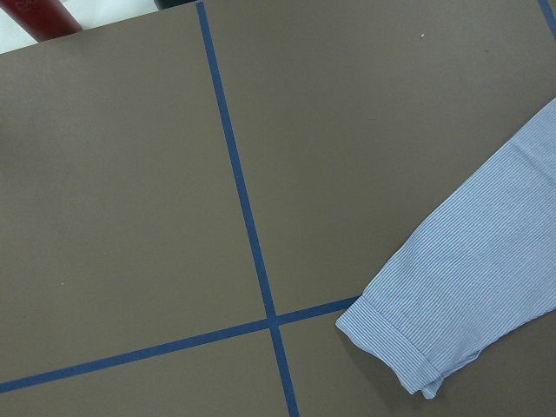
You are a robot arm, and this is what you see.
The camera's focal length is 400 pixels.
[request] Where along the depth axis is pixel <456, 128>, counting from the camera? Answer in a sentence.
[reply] The depth at pixel <456, 128> is 458 mm.
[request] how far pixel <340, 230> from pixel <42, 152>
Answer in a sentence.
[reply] The straight-line distance between pixel <340, 230> and pixel <42, 152> is 364 mm.
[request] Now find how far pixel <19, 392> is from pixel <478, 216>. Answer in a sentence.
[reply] In the real scene, pixel <478, 216> and pixel <19, 392> are separated by 529 mm, point to point.
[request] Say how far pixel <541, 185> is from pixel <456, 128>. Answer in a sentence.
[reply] As the crow flies, pixel <541, 185> to pixel <456, 128> is 109 mm.
